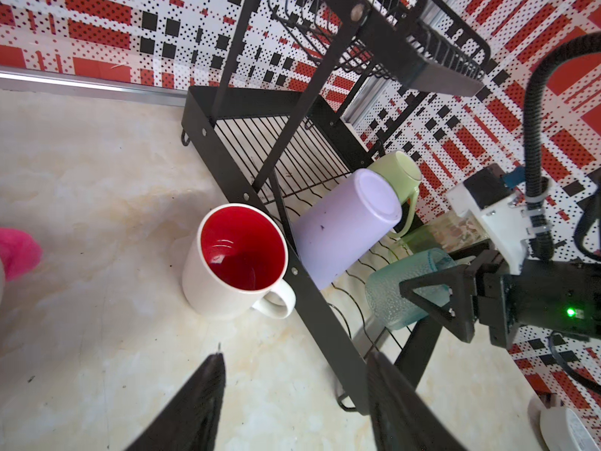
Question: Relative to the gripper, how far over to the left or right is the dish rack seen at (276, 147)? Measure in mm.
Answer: 17 mm left or so.

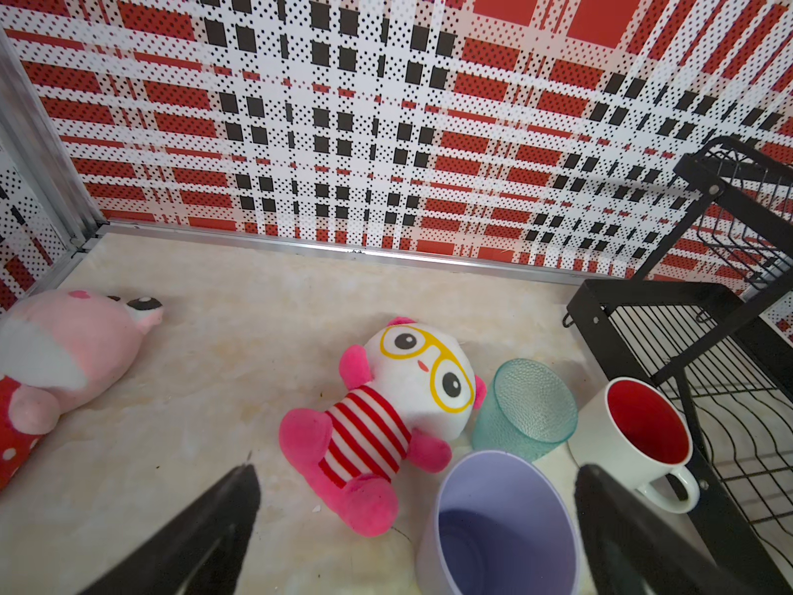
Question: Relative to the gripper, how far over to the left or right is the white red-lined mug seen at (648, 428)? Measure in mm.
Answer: 251 mm right or so.

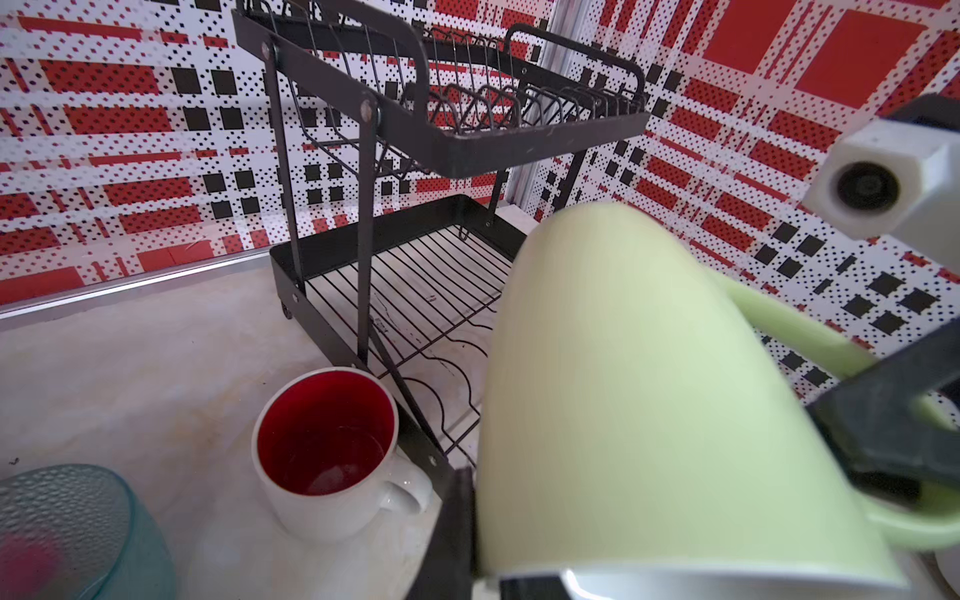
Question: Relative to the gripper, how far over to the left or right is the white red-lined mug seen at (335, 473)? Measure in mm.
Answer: 115 mm left or so.

